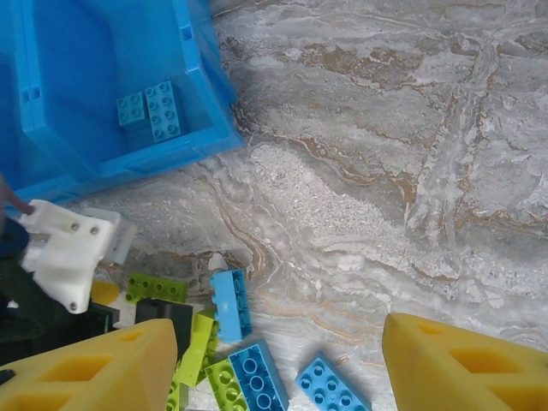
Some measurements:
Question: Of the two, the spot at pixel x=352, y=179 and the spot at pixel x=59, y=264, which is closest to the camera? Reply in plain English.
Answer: the spot at pixel x=59, y=264

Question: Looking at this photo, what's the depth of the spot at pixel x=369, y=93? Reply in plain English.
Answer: Maybe 0.332m.

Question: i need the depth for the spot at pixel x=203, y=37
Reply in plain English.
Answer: Its depth is about 0.297m.

